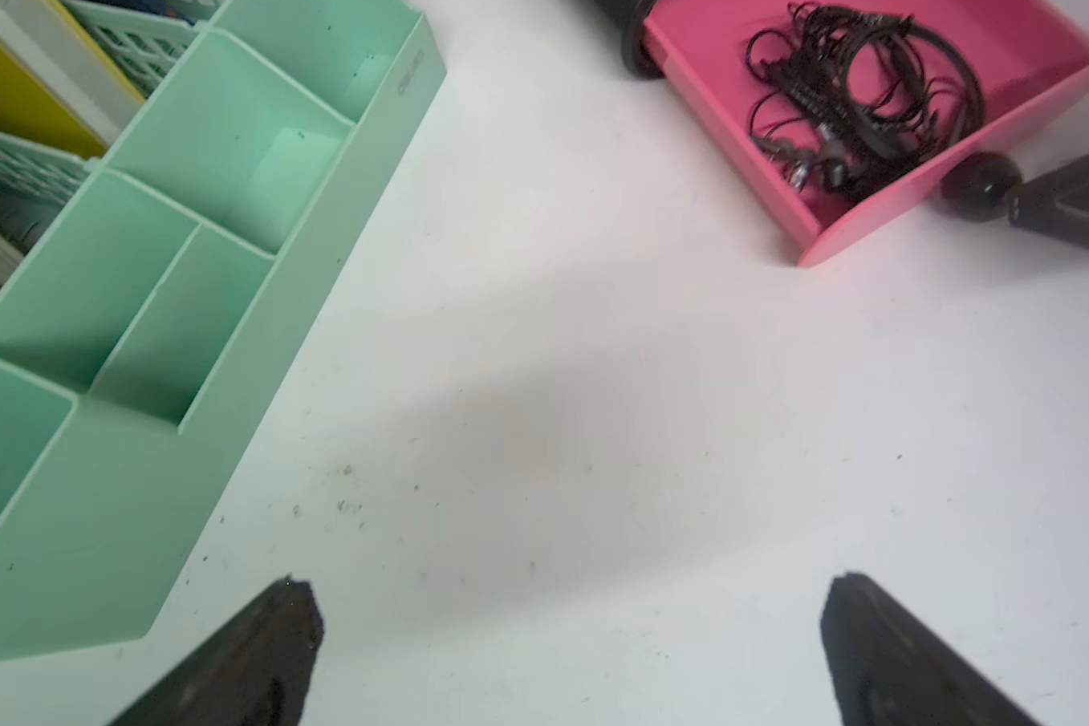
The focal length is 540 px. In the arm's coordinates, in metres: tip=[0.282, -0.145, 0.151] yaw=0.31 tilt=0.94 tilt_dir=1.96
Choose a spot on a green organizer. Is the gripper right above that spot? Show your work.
Green organizer: pixel (11, 535)
Going straight down, the gripper lands at: (606, 593)
Gap right in the picture ≈ -0.188 m
Gap up in the picture ≈ 0.016 m
Picture right, in the arm's axes = (cos(yaw), sin(yaw)) = (cos(0.31), sin(0.31)) = (0.952, 0.305)
Picture up, in the arm's axes = (-sin(yaw), cos(yaw)) = (-0.305, 0.952)
Move = gap right · picture right + gap up · picture up = -0.188 · (0.952, 0.305) + 0.016 · (-0.305, 0.952) = (-0.184, -0.042) m
Target = tip + move = (0.282, -0.145) + (-0.184, -0.042) = (0.098, -0.187) m
Length of the move = √((-0.184)² + (-0.042)²) = 0.189 m
Lined up (within 0.02 m)? 0.189 ≥ 0.02, so no
